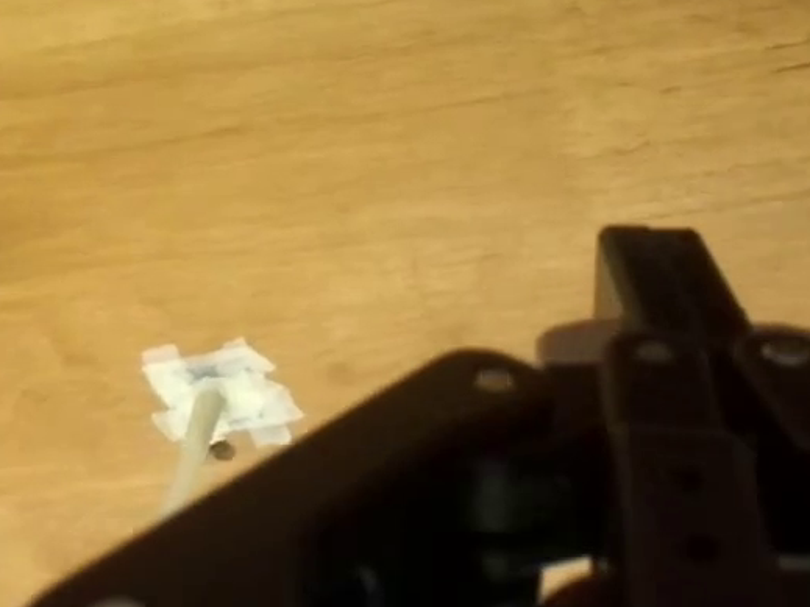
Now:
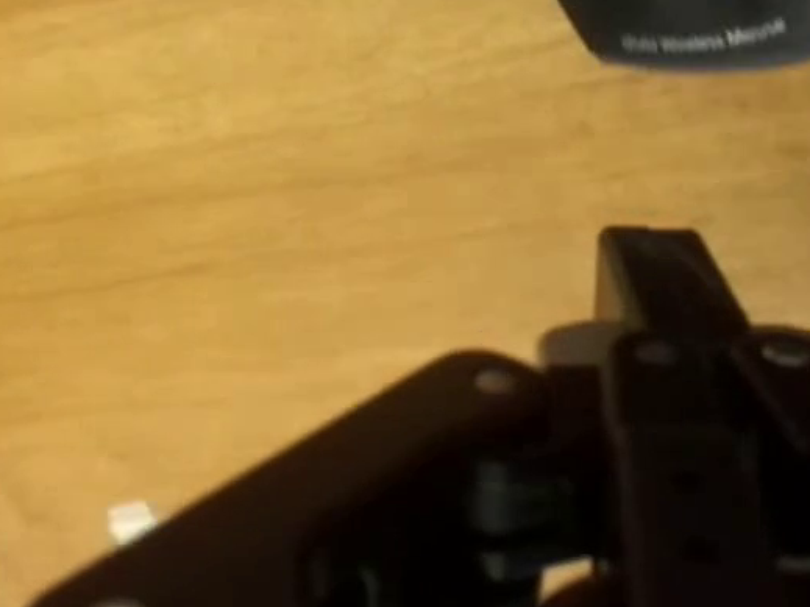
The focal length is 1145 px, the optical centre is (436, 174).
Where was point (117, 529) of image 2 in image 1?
[149, 371]
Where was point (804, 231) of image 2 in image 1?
[755, 100]
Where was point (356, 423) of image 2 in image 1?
on the gripper
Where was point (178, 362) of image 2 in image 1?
[212, 214]
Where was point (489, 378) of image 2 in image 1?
on the gripper
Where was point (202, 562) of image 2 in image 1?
on the gripper
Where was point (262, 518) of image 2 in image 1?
on the gripper
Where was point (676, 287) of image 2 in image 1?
on the gripper
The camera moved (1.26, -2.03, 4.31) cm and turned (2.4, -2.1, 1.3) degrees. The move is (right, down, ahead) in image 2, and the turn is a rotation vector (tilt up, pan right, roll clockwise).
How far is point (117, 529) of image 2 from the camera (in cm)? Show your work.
In image 1: (149, 371)
Lens distortion: small
Corrected for the turn = (149, 371) rotated by (-2.4, 2.1, -1.3) degrees = (196, 425)
Shift in y = 425 - 529 = -104 px
Pixels from centre = 425 - 174 = 251 px
Depth = (focal length * move down - pixels from centre * move ahead) / shift = (1145 * (-2.03) - 251 * 4.31) / (-104) = (-2324.35 - 1081.81) / (-104) = -3406.16 / (-104) = 32.8 cm
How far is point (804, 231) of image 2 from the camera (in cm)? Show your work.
In image 1: (755, 100)
Lens distortion: small
Corrected for the turn = (755, 100) rotated by (-2.4, 2.1, -1.3) degrees = (799, 140)
Shift in y = 140 - 231 = -91 px
Pixels from centre = 140 - 174 = -34 px
Depth = (focal length * move down - pixels from centre * move ahead) / shift = (1145 * (-2.03) - (-34) * 4.31) / (-91) = (-2324.35 - (-146.54)) / (-91) = -2177.81 / (-91) = 23.9 cm
